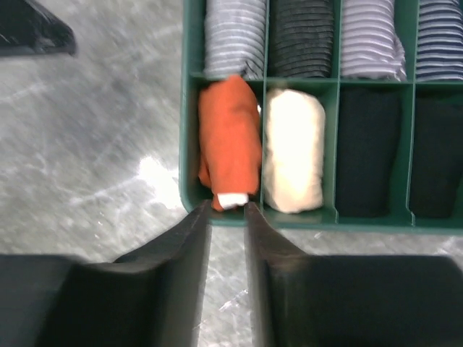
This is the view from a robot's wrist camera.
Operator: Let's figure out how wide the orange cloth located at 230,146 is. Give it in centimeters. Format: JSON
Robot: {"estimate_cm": 5.1}
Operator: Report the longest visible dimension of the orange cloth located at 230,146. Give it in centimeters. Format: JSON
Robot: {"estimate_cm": 9.4}
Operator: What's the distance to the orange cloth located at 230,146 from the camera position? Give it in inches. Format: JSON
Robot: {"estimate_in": 8.9}
